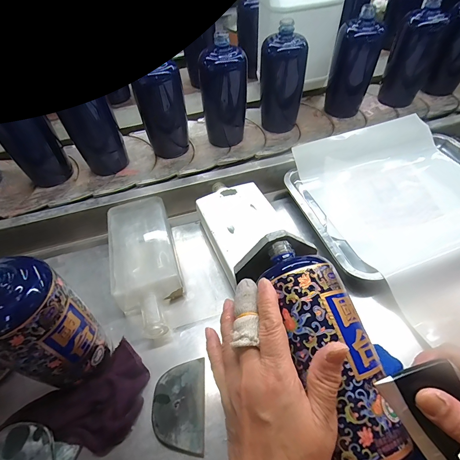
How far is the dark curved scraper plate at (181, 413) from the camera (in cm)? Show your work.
Edges: (198, 358), (196, 457)
Real span ≈ 10.8 cm
Apparent span = √((198 - 196)² + (457 - 358)²) = 99 px
Focal length ≈ 300 px
Depth = focal length · real span / apparent span = 300 · 10.8 / 99 = 32.7 cm
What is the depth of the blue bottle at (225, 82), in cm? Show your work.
Edges: (222, 32), (222, 148)
Real span ≈ 21.5 cm
Apparent span = 148 - 32 = 116 px
Depth = focal length · real span / apparent span = 300 · 21.5 / 116 = 55.6 cm
